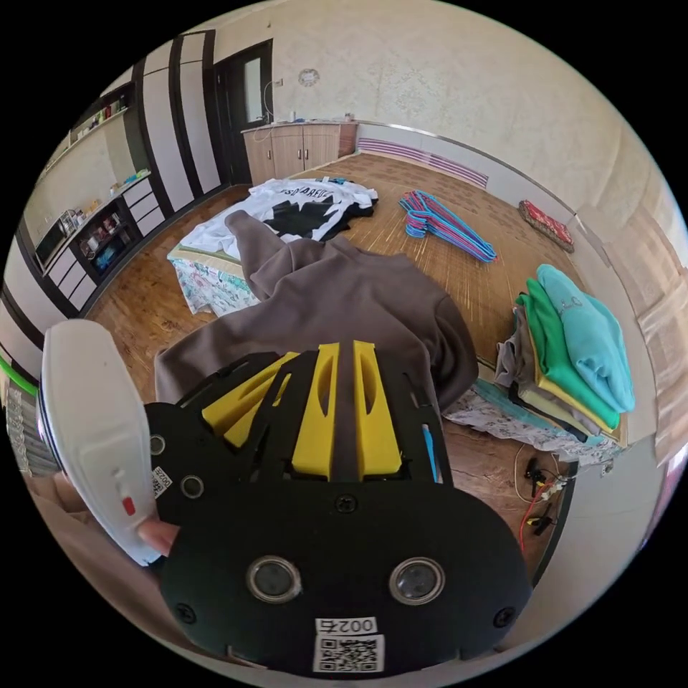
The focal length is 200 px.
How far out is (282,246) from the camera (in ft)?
1.64

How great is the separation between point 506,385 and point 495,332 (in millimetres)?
159

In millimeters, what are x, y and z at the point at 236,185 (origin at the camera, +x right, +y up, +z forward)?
(-1795, 2666, 2325)

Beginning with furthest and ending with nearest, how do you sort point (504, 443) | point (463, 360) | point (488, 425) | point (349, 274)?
point (504, 443) → point (488, 425) → point (349, 274) → point (463, 360)

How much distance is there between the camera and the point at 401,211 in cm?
75.0

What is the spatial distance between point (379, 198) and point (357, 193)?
0.19 metres

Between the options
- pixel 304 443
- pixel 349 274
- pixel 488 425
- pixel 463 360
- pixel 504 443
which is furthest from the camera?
pixel 504 443

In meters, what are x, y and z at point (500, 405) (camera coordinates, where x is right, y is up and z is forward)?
(0.421, -0.154, 0.441)

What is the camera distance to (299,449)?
63mm

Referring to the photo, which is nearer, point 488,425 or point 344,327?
point 344,327

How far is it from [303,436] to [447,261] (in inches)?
28.17

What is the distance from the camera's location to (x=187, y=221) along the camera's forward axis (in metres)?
1.82

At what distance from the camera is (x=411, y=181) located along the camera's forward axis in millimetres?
1063

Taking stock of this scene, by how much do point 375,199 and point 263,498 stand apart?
970mm

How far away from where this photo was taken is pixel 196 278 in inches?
23.28

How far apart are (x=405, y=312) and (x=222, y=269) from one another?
535 millimetres

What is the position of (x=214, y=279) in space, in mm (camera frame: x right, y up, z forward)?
(-430, 227, 546)

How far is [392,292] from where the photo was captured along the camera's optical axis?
44.8 centimetres

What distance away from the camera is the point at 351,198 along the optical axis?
66.7 cm

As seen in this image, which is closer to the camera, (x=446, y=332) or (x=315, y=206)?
(x=446, y=332)

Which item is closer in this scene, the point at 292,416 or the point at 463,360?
the point at 292,416

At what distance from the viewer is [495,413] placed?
514 mm

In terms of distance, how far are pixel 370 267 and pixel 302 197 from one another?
576 mm
